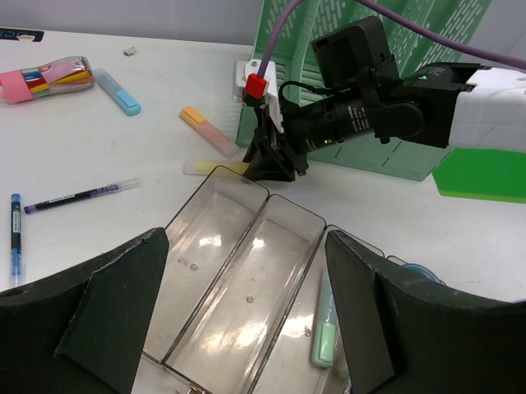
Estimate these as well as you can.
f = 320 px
Question: Tell me which way, left or right, the TCP should go for the purple pen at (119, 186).
Answer: left

Question: Tell me which way, left or right, the TCP should go for the green highlighter.
Answer: right

Question: Distance of the purple pen from the lens, in mm? Just the number.
Answer: 440

Question: Please estimate how far the green highlighter lies ahead of the gripper tips along its pointing axis. Measure in mm. Just the number.
Answer: 38

